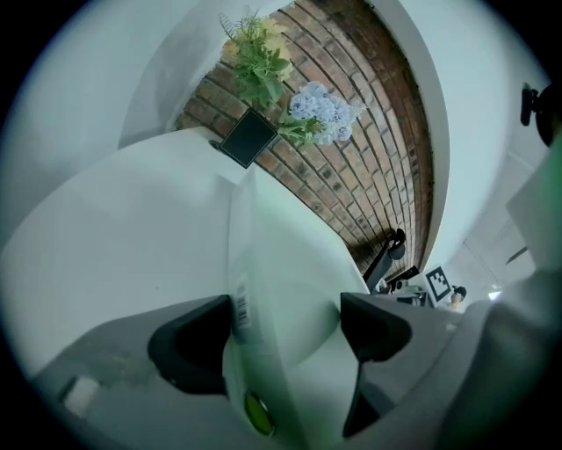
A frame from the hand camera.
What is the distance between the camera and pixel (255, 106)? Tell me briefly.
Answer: Looks like 11.5 inches.
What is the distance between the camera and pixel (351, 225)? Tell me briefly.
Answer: Looks like 26.5 inches.
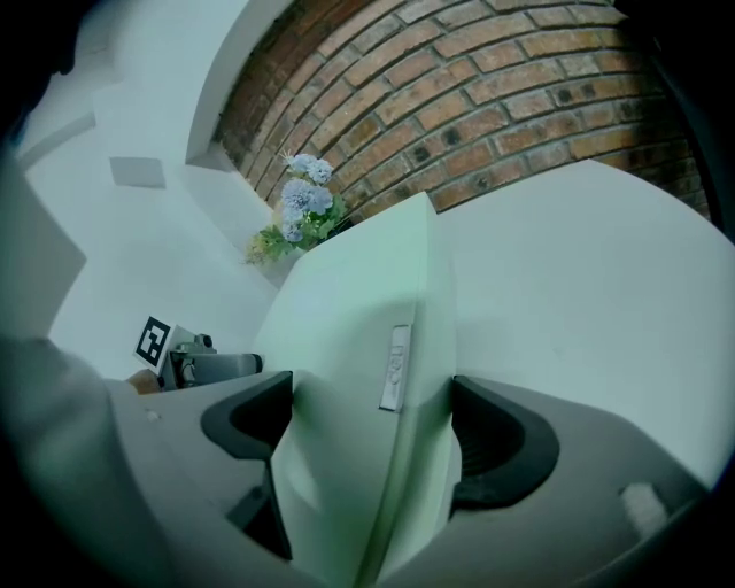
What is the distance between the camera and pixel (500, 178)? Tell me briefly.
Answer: Looks like 11.5 inches.
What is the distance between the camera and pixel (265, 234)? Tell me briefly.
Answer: Looks like 14.6 inches.
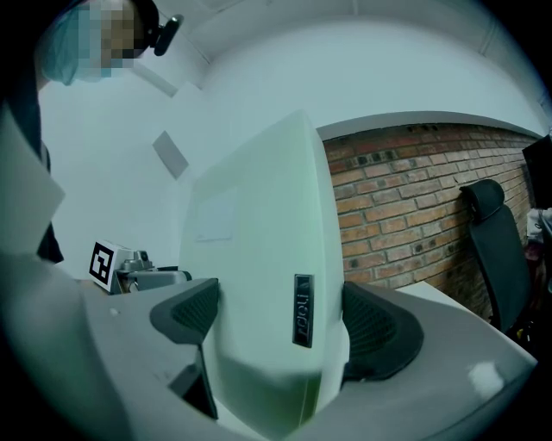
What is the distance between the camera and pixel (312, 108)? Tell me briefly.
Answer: Looks like 16.0 inches.
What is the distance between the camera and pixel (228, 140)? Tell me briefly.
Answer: Looks like 20.9 inches.
